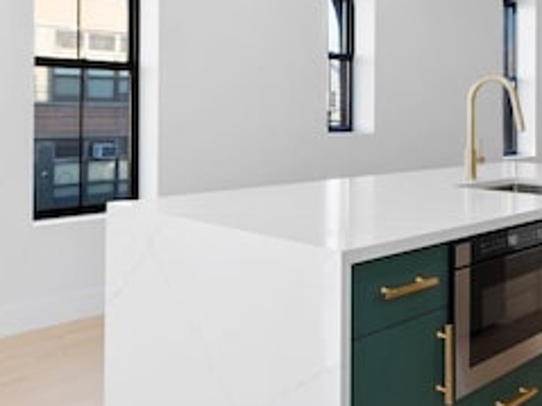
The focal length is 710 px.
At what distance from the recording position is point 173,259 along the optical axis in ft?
5.98

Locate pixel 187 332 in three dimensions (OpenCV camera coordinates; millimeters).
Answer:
(-198, 303, 1788)

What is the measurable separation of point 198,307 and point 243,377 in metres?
0.21

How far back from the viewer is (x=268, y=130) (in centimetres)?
472

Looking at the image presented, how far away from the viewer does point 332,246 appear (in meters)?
1.43

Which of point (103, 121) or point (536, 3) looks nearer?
point (103, 121)

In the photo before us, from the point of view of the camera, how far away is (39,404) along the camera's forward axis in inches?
112

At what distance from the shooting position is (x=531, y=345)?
6.58 feet

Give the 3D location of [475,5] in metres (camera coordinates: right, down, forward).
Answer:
(1.91, -1.85, 6.41)

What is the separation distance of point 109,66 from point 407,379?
2.97 meters

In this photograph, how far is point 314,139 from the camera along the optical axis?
5.03 meters

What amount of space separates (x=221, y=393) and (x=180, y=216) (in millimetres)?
439

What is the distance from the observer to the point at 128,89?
4.16 m

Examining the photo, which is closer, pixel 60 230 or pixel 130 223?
pixel 130 223

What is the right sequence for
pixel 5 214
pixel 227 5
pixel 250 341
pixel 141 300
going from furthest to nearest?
1. pixel 227 5
2. pixel 5 214
3. pixel 141 300
4. pixel 250 341

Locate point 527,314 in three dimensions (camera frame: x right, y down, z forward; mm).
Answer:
(711, 301, 1987)

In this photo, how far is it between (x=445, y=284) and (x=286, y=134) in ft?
10.6

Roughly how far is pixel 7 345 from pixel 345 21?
341 centimetres

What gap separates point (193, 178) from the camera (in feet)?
14.2

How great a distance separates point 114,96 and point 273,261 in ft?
9.32

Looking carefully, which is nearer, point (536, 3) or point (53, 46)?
point (53, 46)

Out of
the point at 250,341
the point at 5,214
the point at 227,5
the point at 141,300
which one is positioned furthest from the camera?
the point at 227,5

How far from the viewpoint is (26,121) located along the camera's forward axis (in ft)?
11.9
